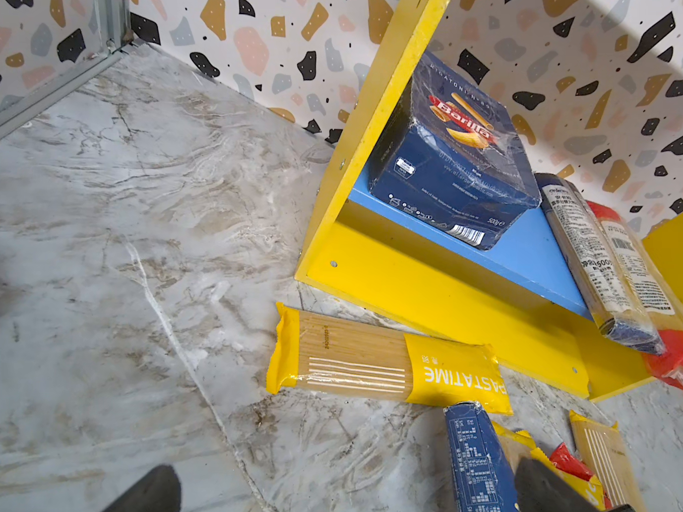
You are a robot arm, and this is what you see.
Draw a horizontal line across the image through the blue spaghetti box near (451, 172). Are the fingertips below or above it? Below.
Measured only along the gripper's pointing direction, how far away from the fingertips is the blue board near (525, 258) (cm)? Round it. 30 centimetres.
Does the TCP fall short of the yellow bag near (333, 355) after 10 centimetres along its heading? Yes.
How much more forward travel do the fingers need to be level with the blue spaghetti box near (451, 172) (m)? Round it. 0.23 metres.
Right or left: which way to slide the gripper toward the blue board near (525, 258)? Right.
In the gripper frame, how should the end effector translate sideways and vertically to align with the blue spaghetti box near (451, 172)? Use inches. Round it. Right by 3 inches, then up by 2 inches.
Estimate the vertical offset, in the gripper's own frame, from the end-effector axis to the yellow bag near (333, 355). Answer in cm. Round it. Down by 12 centimetres.
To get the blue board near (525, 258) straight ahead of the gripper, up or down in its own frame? Down.
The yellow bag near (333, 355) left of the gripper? Yes.
